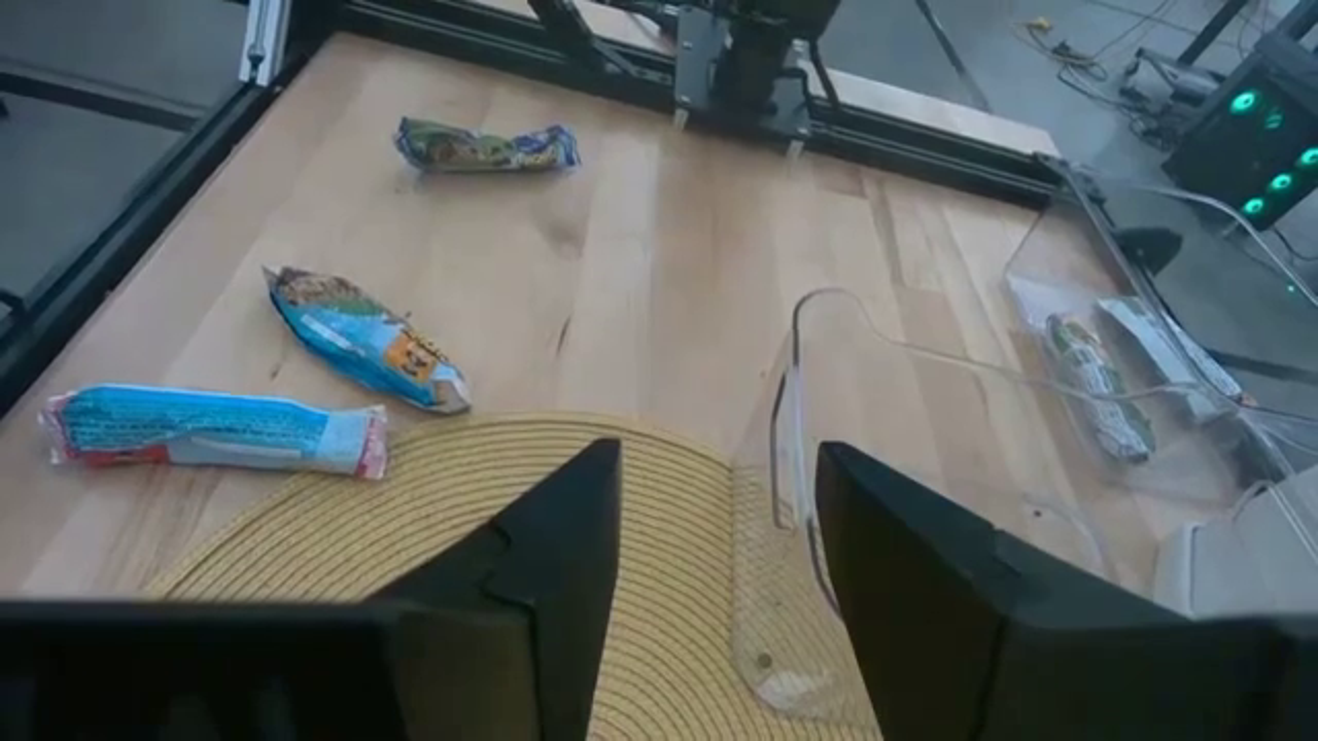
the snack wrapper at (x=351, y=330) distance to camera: 0.34 m
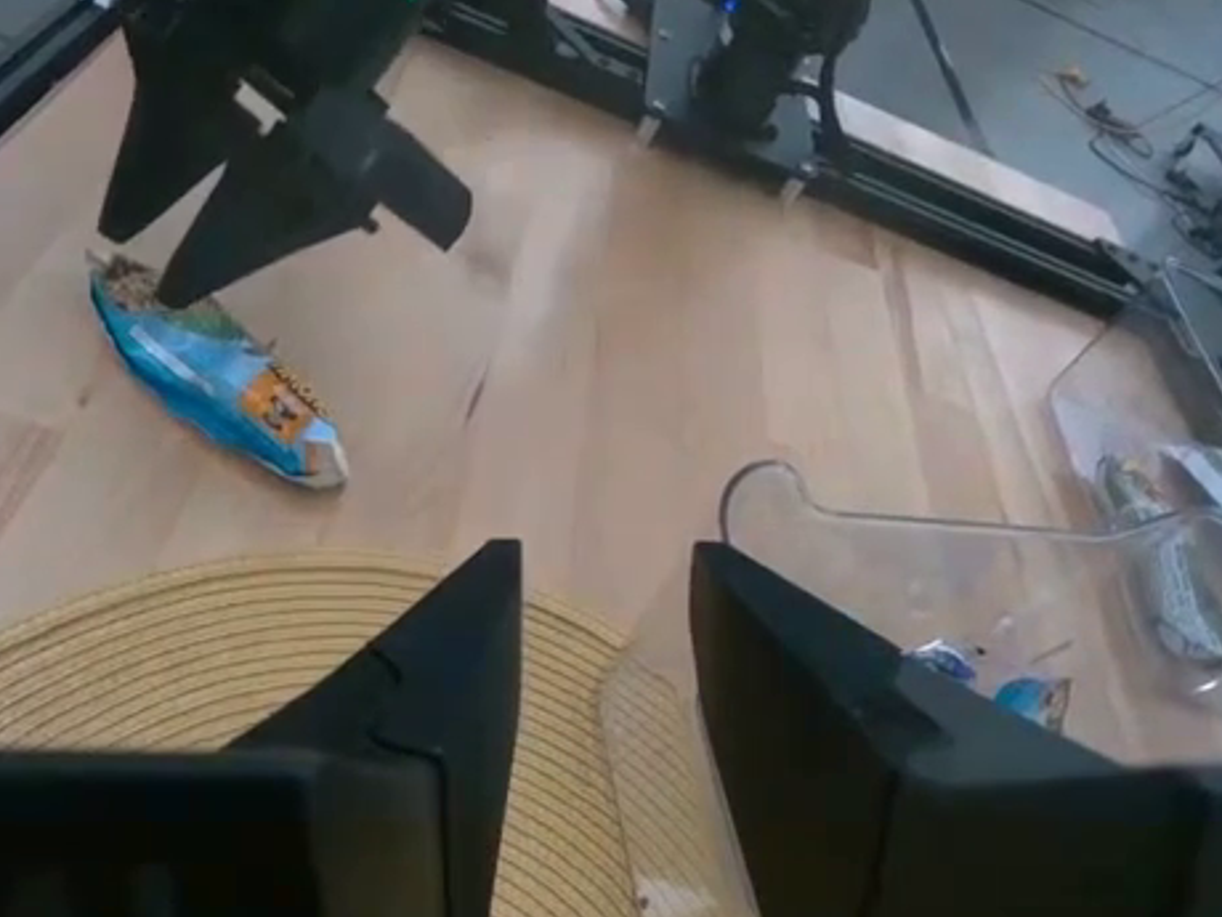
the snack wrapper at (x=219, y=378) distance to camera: 0.31 m
